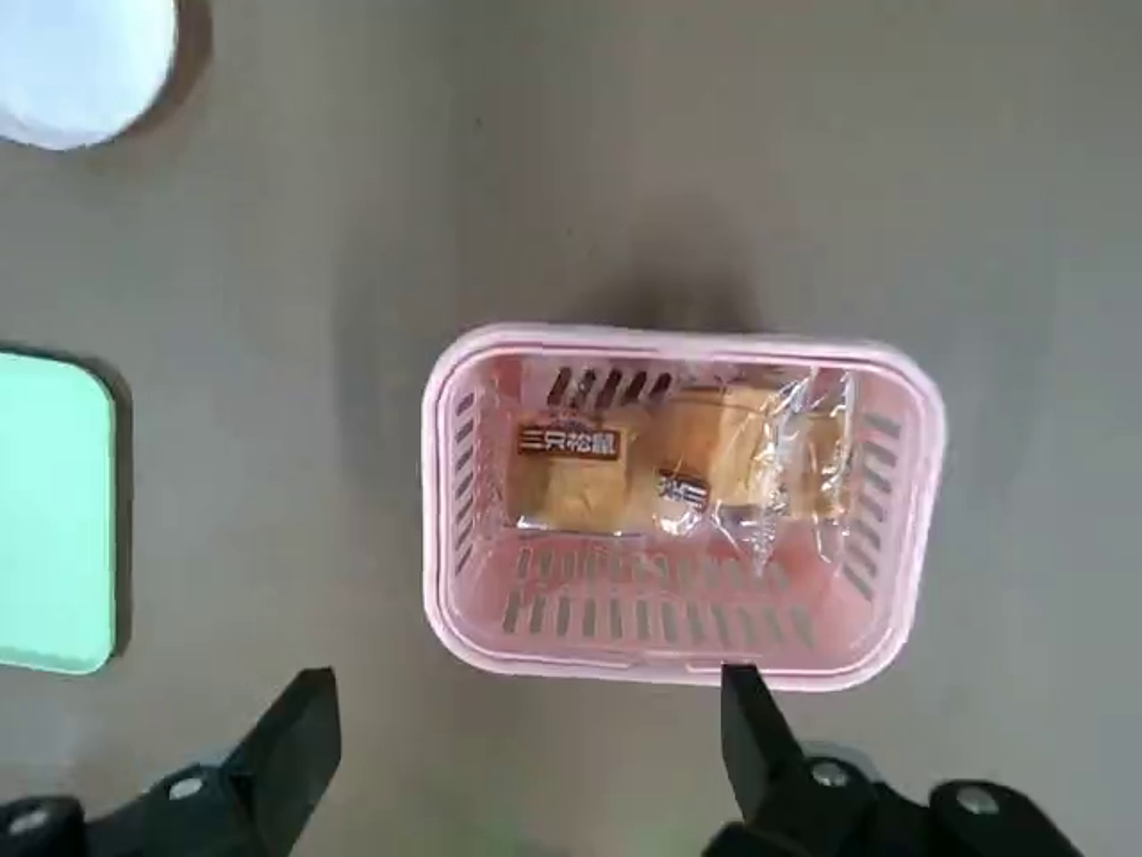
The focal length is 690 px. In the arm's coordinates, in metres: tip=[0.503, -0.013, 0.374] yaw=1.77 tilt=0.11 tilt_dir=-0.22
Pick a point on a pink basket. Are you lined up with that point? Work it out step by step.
Pink basket: pixel (521, 602)
Spot straight below the gripper: (580, 424)
Error right in the image ≈ -0.040 m
Error up in the image ≈ -0.121 m
Image right, in the arm's axes = (cos(yaw), sin(yaw)) = (cos(1.77), sin(1.77)) = (-0.198, 0.980)
Image up, in the arm's axes = (-sin(yaw), cos(yaw)) = (-0.980, -0.198)
Move = error right * image right + error up * image up = -0.040 * (-0.198, 0.980) + (-0.121) * (-0.980, -0.198) = (0.127, -0.015) m
New position = tip + move = (0.503, -0.013) + (0.127, -0.015) = (0.630, -0.028) m
Distance to move = sqrt(0.127^2 + (-0.015)^2) = 0.128 m
Lined up (within 0.02 m)? 0.128 >= 0.02, so no
